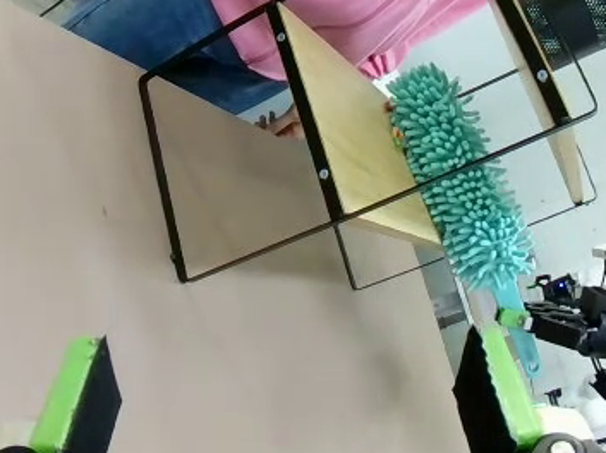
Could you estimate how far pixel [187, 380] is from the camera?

47.3 cm

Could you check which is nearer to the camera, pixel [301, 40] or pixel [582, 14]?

pixel [582, 14]

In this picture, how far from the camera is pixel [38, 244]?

38.8 cm

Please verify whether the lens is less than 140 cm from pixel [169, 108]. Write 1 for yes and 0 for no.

1

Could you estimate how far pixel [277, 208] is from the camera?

76.6 cm

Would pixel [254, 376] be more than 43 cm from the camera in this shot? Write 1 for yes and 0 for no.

1

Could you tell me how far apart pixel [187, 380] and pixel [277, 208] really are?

33.2 cm

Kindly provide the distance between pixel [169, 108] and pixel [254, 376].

28.3 cm

